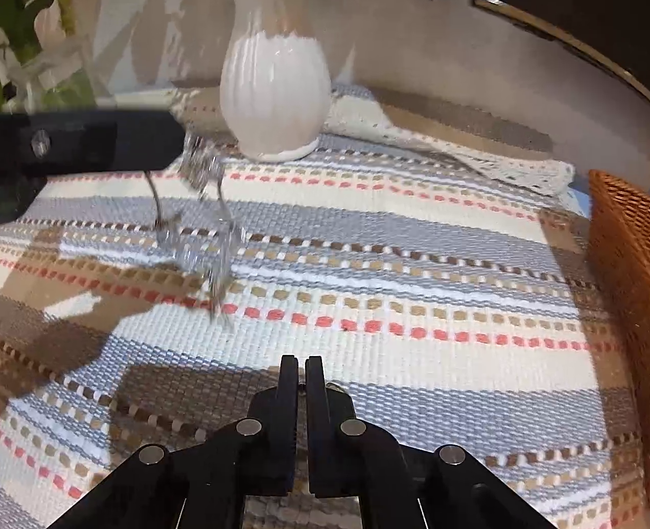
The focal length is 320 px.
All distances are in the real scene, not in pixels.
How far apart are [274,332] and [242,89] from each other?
177 mm

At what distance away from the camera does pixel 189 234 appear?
199 millimetres

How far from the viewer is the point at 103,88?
0.270 m

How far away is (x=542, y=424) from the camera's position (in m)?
0.121

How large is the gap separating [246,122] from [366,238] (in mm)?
132

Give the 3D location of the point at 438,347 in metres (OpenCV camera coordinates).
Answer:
(0.059, 0.042, 0.152)

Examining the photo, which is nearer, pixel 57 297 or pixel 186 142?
pixel 186 142

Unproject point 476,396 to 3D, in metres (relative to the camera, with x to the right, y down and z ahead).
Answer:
(0.076, 0.064, 0.133)

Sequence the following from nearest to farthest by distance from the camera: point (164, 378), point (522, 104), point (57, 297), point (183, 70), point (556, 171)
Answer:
point (164, 378)
point (57, 297)
point (556, 171)
point (522, 104)
point (183, 70)

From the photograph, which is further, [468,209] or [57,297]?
[468,209]

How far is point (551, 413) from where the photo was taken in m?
0.124

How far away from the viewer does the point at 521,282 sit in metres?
0.184

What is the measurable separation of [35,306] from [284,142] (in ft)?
0.764

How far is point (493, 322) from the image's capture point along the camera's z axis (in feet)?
0.532

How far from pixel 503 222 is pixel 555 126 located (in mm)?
210

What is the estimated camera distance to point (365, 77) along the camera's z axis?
30.9 cm

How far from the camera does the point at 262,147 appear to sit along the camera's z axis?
247mm

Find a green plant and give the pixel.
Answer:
[2, 7]

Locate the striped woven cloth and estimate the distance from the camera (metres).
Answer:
[413,290], 0.176 metres
